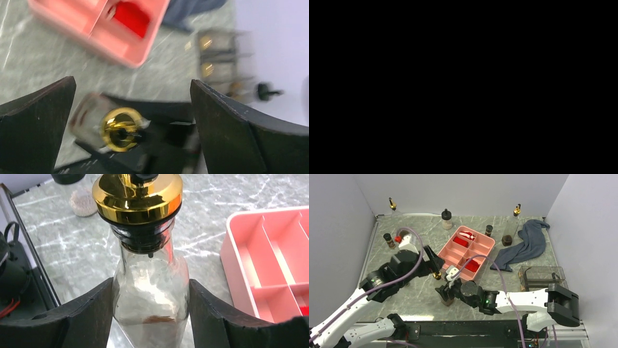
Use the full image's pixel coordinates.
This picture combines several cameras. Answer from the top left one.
- the spout @ (120, 130) distance from fingertips: 4.9cm
